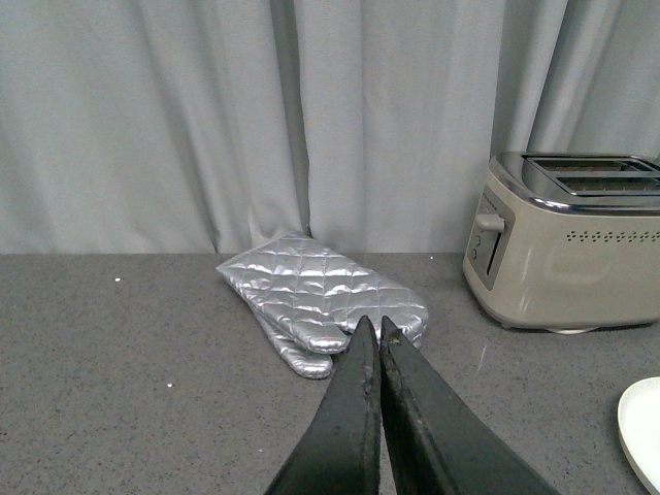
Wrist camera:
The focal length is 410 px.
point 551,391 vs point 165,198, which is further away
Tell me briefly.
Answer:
Point 165,198, I'd say.
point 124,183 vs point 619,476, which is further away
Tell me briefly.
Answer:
Point 124,183, I'd say.
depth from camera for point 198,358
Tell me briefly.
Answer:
Depth: 475mm.
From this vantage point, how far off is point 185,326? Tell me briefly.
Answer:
The depth is 519mm.
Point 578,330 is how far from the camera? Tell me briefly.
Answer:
Approximately 525mm.
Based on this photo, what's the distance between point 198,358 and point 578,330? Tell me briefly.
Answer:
Around 474mm, point to point.
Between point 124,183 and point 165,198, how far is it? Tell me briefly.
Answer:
Roughly 60mm.
